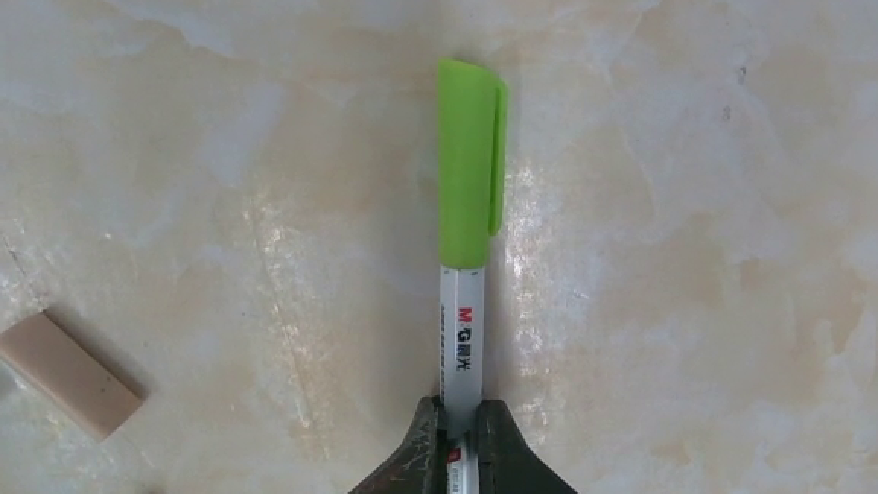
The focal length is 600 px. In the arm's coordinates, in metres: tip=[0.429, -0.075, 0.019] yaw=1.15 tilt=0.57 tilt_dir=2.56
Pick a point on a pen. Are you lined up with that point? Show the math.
Pen: at (461, 329)
Where the gripper would land: (470, 401)
Error right in the picture ≈ -0.004 m
Error up in the picture ≈ 0.023 m
Picture right, in the arm's axes = (cos(yaw), sin(yaw)) = (cos(1.15), sin(1.15)) = (0.408, 0.913)
Picture up, in the arm's axes = (-sin(yaw), cos(yaw)) = (-0.913, 0.408)
Move = error right * picture right + error up * picture up = -0.004 * (0.408, 0.913) + 0.023 * (-0.913, 0.408) = (-0.023, 0.006) m
New position = tip + move = (0.429, -0.075) + (-0.023, 0.006) = (0.406, -0.069) m
Distance to move = sqrt((-0.023)^2 + 0.006^2) = 0.024 m
Lined up (within 0.02 m)? 0.024 >= 0.02, so no
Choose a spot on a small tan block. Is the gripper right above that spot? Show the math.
Small tan block: at (69, 371)
Where the gripper would land: (470, 401)
Error right in the picture ≈ -0.093 m
Error up in the picture ≈ 0.012 m
Picture right, in the arm's axes = (cos(yaw), sin(yaw)) = (cos(1.15), sin(1.15)) = (0.408, 0.913)
Picture up, in the arm's axes = (-sin(yaw), cos(yaw)) = (-0.913, 0.408)
Move = error right * picture right + error up * picture up = -0.093 * (0.408, 0.913) + 0.012 * (-0.913, 0.408) = (-0.049, -0.080) m
New position = tip + move = (0.429, -0.075) + (-0.049, -0.080) = (0.380, -0.155) m
Distance to move = sqrt((-0.049)^2 + (-0.080)^2) = 0.094 m
Lined up (within 0.02 m)? 0.094 >= 0.02, so no
